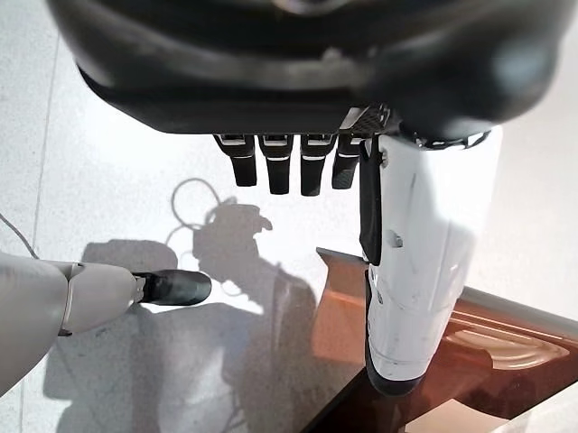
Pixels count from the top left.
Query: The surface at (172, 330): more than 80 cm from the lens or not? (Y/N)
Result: N
